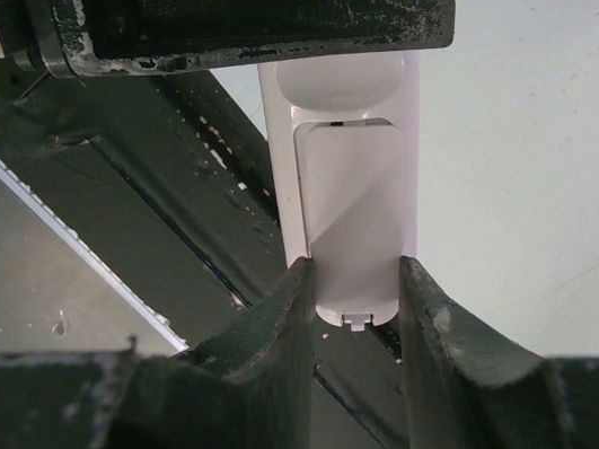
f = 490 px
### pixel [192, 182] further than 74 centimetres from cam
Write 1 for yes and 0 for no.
0

